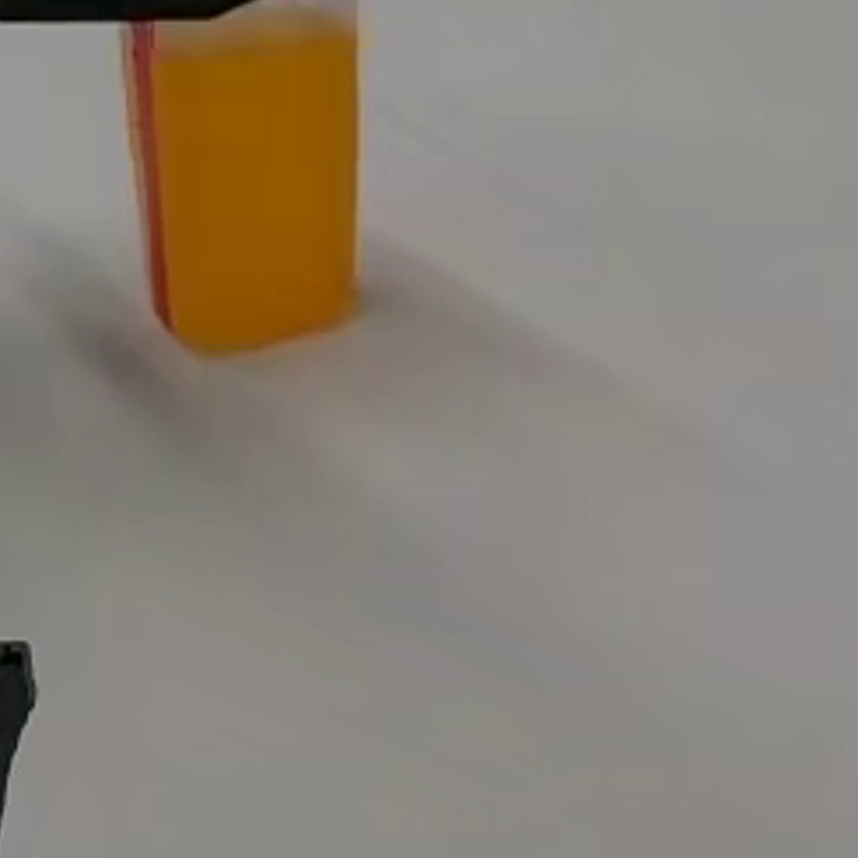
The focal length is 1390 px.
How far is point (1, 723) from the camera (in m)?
0.098
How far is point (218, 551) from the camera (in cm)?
32.9
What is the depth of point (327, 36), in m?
0.352
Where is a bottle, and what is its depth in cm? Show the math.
Position in the image: (239, 99)
Edge pixels: (126, 35), (357, 28)
Apparent size = √((357 - 126)² + (35 - 28)²) = 231 px
Actual size ≈ 5.9 cm
Depth = focal length · actual size / apparent size = 1390 · 5.9 / 231 = 35.5 cm
